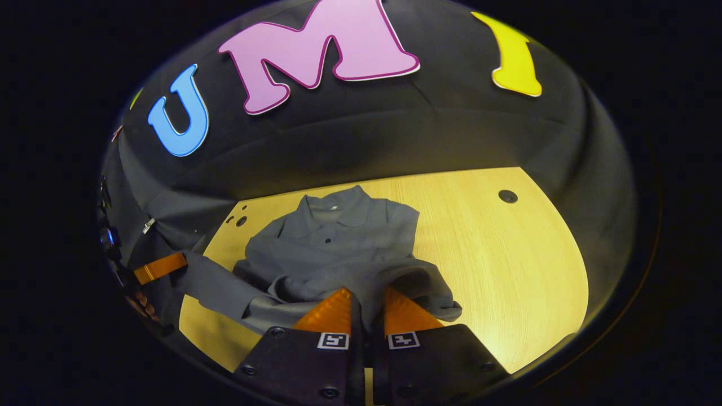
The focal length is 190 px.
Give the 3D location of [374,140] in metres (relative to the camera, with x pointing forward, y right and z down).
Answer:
(0.387, 0.027, -0.174)

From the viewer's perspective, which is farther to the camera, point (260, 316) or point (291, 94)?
point (291, 94)

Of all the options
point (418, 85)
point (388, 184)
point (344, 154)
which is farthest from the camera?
point (388, 184)

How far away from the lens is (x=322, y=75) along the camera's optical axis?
0.234 metres

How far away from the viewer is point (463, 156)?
0.411 metres

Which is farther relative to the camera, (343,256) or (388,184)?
(388,184)

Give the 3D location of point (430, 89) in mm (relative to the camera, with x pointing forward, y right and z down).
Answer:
(257, 129, -256)

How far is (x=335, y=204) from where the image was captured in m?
0.475

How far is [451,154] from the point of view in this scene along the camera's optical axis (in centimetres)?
40.9

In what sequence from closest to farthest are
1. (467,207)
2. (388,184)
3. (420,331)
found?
(420,331) → (467,207) → (388,184)

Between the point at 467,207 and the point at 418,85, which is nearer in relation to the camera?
the point at 418,85

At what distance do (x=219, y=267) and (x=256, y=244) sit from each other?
24.2cm

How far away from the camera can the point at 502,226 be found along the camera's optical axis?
29.2 cm

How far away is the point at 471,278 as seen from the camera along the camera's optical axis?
9.45 inches

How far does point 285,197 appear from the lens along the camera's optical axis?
0.593 metres

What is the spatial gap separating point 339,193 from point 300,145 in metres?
0.183

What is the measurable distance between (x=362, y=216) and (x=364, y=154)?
17.1cm

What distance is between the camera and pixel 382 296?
0.389 feet

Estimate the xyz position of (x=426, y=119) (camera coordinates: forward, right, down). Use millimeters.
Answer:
(326, 137, -212)

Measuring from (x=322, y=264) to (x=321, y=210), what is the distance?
181 millimetres

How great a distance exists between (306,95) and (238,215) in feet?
1.918

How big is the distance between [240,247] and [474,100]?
751 mm

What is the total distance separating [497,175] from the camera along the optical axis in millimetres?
407
